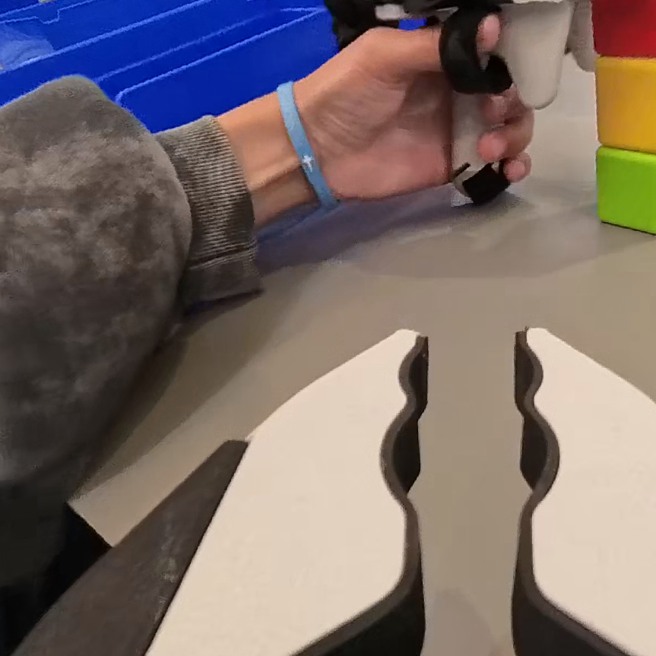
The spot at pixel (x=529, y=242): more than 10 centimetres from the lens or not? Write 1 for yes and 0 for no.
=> 1
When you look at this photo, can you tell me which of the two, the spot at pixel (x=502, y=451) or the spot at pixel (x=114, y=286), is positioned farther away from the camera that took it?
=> the spot at pixel (x=114, y=286)
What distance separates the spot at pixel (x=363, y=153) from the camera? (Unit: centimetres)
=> 35.4 centimetres
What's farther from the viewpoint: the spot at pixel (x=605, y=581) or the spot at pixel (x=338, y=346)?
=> the spot at pixel (x=338, y=346)
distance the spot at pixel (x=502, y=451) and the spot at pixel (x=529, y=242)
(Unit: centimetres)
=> 15.2 centimetres
